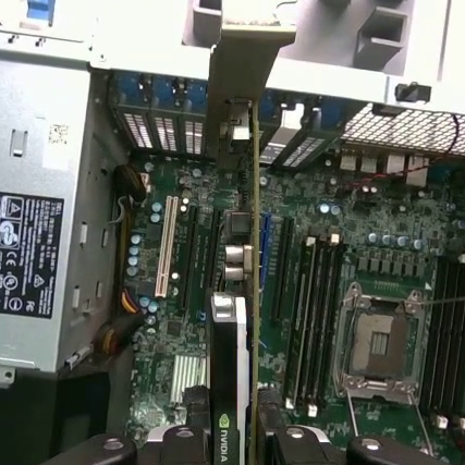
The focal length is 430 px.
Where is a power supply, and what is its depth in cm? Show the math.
Pixel: (13, 218)
Endpoints: (14, 378), (41, 54)
Size in pixels = sqrt((41 - 14)**2 + (378 - 54)**2) = 325 px
Physical size ~ 17.4 cm
Distance = focal length * physical size / size in pixels = 430 * 17.4 / 325 = 23.0 cm
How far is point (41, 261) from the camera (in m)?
0.229
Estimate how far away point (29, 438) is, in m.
0.230
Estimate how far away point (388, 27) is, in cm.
36.6
